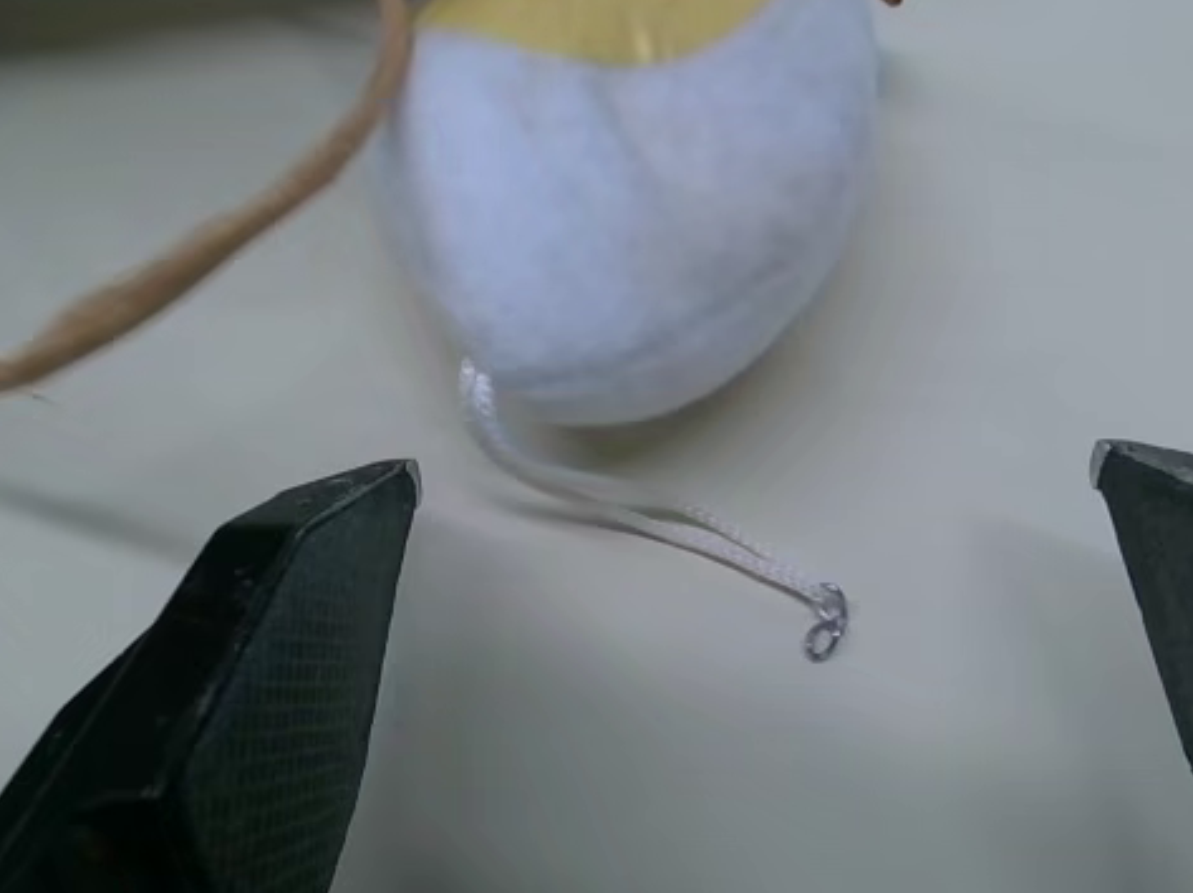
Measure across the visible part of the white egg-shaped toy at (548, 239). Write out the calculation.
True size ≈ 5.1 cm
Edges: (392, 226), (832, 265)
Size in the image = √((832 − 392)² + (265 − 226)²) = 442 px
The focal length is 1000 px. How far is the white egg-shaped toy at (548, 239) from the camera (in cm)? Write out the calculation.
Distance = focal length × true size / size in the image = 1000 × 5.1 / 442 = 11.5 cm
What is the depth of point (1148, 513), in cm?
9.3
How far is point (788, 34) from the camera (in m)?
0.118
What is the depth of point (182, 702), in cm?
6.2
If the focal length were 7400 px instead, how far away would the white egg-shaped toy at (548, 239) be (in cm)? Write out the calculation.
Distance = focal length × true size / size in the image = 7400 × 5.1 / 442 = 85.4 cm
